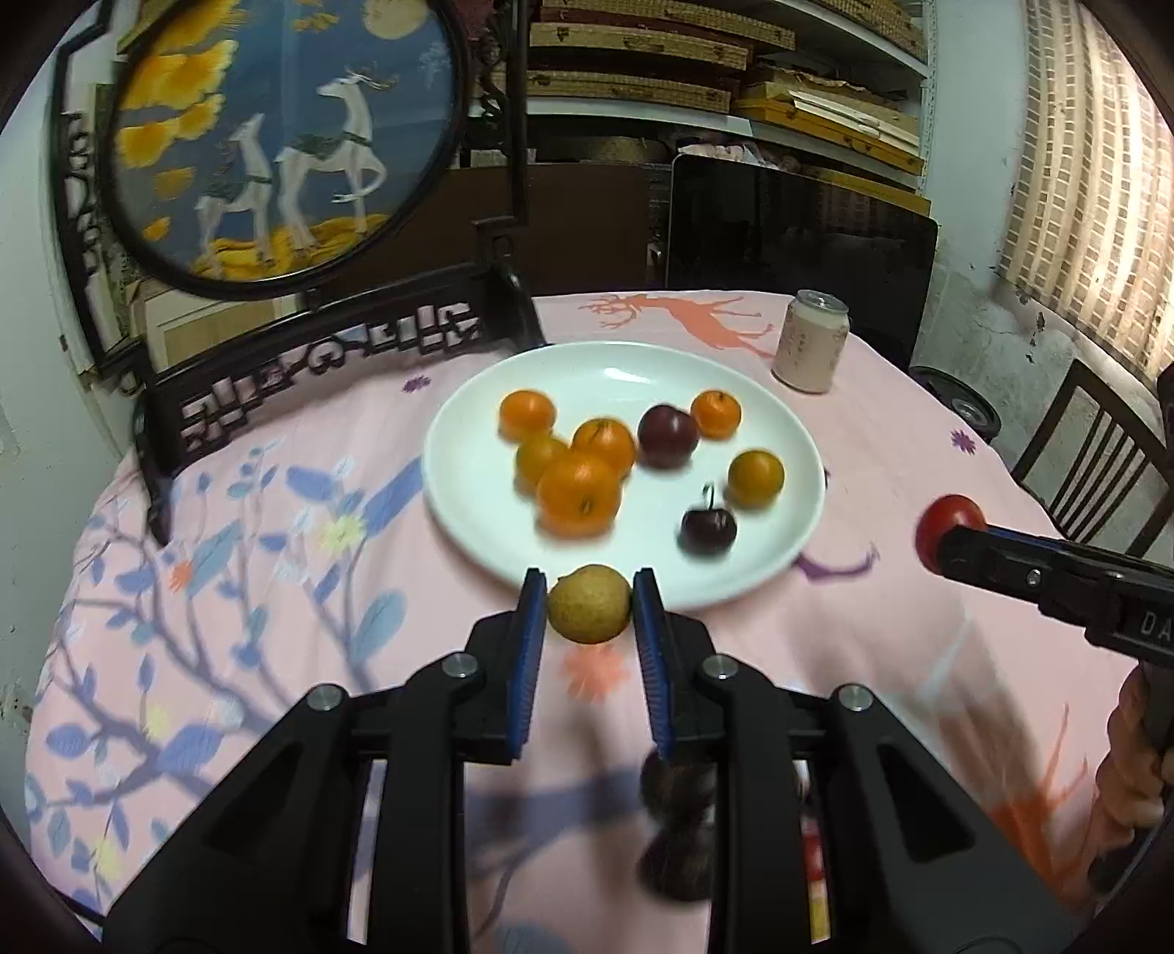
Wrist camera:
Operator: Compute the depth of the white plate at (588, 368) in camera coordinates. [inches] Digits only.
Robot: 14.8
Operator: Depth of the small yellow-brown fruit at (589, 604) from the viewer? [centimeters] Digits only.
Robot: 12.3
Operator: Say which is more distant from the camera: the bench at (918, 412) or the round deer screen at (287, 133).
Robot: bench
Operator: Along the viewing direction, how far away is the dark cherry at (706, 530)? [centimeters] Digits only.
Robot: 23.5
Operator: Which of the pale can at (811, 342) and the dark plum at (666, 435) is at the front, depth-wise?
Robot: dark plum
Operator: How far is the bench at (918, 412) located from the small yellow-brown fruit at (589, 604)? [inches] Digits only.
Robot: 17.8
